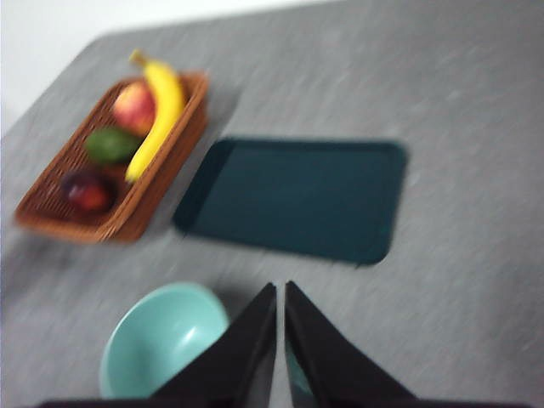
### quick check: the dark flat tray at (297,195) left or right of the tool tip
Answer in a sentence.
To grasp the dark flat tray, the jaws have to slide right.

### How much more must the gripper move forward for its fingers to be level with the dark flat tray? No need to be exact. Answer in a sentence.
Along the gripper's pointing direction, the dark flat tray lies ahead of the fingertips by 31 cm.

